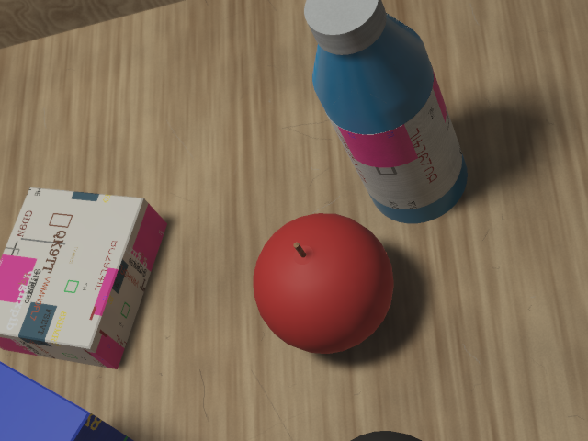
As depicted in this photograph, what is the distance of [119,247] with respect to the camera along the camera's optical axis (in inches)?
20.57

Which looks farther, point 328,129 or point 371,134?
point 328,129

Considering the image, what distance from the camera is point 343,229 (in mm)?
460

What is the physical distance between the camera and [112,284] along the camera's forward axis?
0.514 metres

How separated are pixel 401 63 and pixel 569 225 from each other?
12.4 cm

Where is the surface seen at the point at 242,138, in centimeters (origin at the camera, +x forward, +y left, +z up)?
(56.9, 2.8, 4.5)

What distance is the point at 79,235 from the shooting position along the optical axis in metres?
0.534

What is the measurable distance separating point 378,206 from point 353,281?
75mm

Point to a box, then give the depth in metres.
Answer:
[76, 275], 0.523 metres

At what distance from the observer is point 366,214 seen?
52.2 centimetres

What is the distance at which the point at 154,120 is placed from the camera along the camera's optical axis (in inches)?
23.42

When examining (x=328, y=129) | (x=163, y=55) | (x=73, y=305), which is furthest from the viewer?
(x=163, y=55)

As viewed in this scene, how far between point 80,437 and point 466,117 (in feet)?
0.827

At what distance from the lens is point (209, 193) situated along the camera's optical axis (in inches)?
22.00

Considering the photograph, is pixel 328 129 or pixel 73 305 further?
pixel 328 129

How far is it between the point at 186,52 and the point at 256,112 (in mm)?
68

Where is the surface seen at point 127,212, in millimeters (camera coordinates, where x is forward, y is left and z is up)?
(531, 85, 4)

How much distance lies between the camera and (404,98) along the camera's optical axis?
42.7 centimetres
